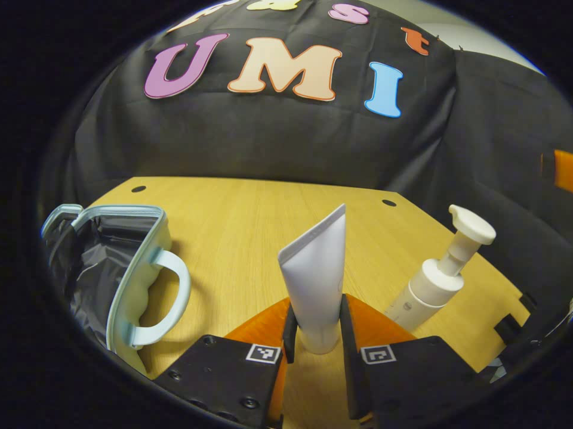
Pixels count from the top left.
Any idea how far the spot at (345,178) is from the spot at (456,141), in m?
Approx. 0.564 meters.
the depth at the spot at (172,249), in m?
Approx. 0.291 meters.
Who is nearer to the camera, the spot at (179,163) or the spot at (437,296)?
The spot at (437,296).
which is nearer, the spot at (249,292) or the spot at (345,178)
The spot at (249,292).
